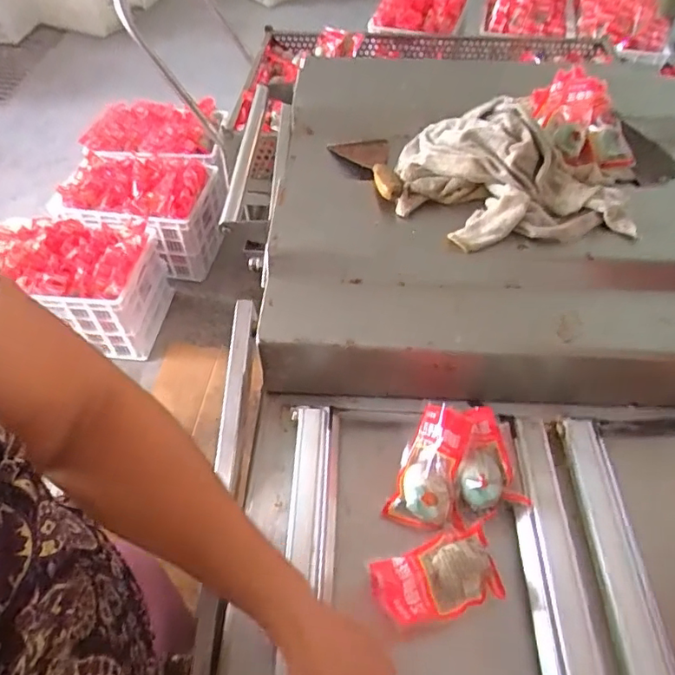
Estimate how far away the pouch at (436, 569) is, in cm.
48.6
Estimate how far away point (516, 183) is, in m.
0.628
